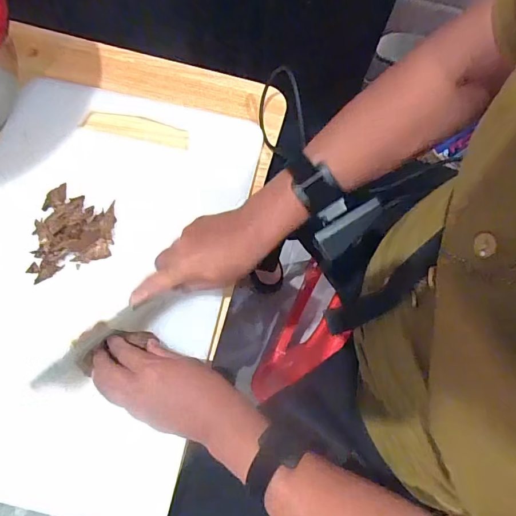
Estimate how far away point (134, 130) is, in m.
0.538
